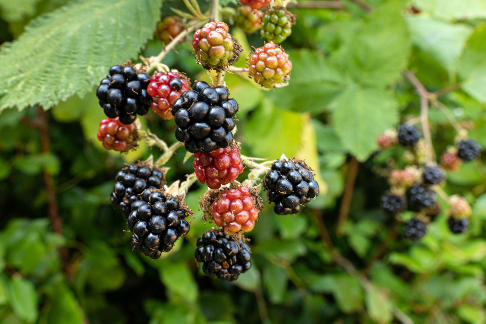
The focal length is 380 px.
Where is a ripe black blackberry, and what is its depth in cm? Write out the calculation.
Position in the image: (204, 117)
Opposite edges: (201, 150), (208, 84)
Size in pixels = sqrt((208 - 201)^2 + (150 - 84)^2) = 66 px
Physical size: about 2.2 cm
Depth = focal length * physical size / size in pixels = 380 * 2.2 / 66 = 12.7 cm
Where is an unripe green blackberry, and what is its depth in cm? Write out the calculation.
Position in the image: (215, 46)
Opposite edges: (203, 26), (227, 66)
Size in pixels = sqrt((227 - 203)^2 + (66 - 26)^2) = 47 px
Physical size: about 1.6 cm
Depth = focal length * physical size / size in pixels = 380 * 1.6 / 47 = 12.9 cm
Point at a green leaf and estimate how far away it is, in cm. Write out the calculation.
Position in the image: (363, 118)
Opposite edges: (347, 148), (380, 89)
Size in pixels = sqrt((380 - 347)^2 + (148 - 89)^2) = 68 px
Physical size: about 4.7 cm
Depth = focal length * physical size / size in pixels = 380 * 4.7 / 68 = 26.3 cm
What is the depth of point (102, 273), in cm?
32.1
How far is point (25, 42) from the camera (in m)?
0.19
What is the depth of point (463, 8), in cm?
27.2
